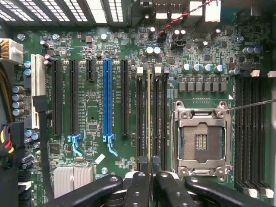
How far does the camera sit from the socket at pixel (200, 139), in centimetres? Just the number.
21.2
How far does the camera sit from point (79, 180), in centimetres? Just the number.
20.1
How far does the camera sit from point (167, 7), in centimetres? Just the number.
19.4
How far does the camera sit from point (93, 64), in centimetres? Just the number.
20.1
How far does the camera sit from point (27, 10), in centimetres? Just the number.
17.1
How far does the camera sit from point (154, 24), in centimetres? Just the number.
20.9
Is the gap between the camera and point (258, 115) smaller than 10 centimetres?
no
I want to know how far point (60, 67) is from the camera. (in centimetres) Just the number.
20.4
